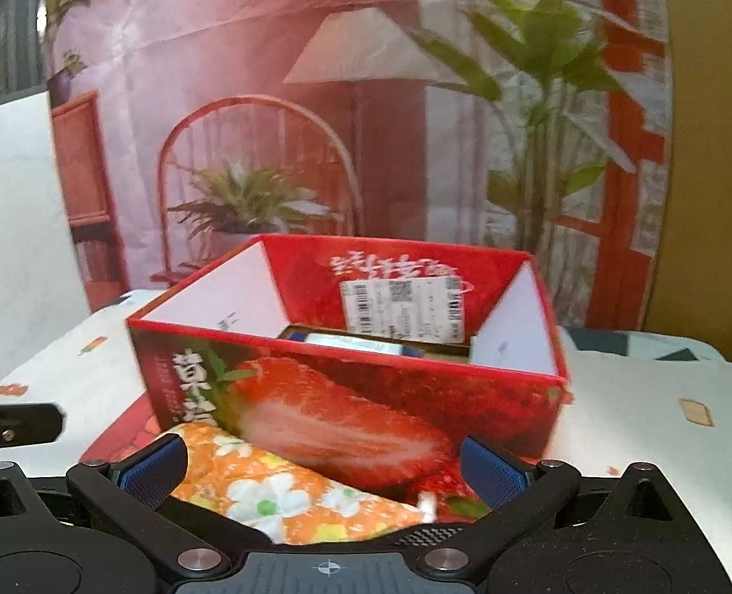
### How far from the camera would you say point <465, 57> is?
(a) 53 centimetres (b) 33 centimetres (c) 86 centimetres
a

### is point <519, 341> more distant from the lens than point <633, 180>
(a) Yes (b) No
b

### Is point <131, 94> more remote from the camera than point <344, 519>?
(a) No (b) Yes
b

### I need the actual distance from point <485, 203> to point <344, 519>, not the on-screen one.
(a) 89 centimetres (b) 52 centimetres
b

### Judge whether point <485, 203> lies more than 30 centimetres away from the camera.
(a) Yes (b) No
a

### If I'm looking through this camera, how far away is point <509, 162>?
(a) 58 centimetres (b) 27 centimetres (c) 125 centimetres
a

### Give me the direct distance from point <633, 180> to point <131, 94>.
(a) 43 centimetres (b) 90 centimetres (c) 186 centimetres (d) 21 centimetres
b

